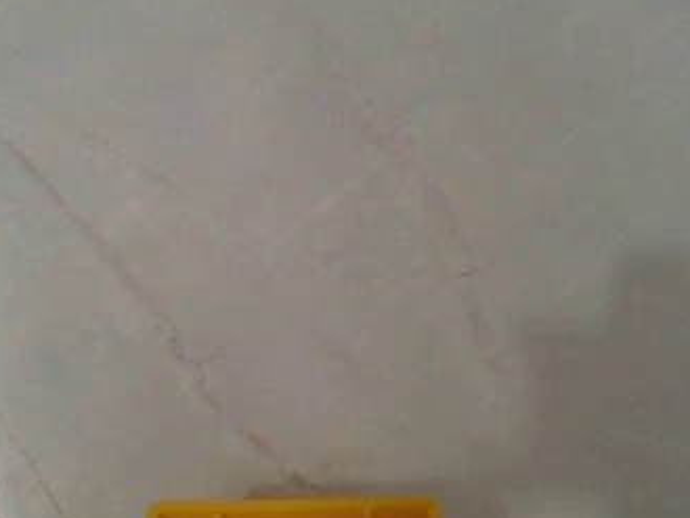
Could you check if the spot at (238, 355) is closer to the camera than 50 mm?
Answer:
No.
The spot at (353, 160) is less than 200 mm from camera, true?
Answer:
Yes.
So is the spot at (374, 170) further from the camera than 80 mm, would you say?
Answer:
Yes.
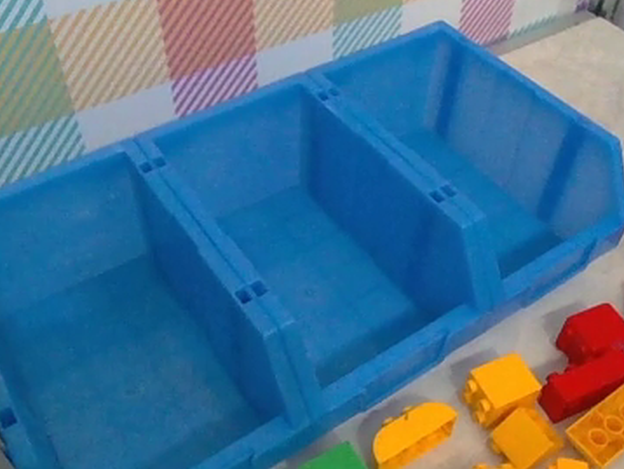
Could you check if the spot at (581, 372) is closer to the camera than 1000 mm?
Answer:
Yes.
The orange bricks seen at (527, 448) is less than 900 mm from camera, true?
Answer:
Yes.
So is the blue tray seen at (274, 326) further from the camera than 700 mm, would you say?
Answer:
No.
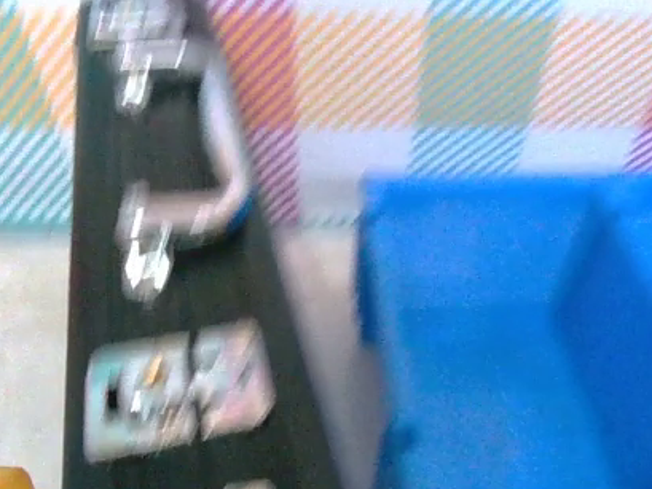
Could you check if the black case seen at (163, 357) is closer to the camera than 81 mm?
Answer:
No.
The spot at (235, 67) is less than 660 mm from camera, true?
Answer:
Yes.
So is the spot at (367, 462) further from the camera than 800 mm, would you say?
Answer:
No.
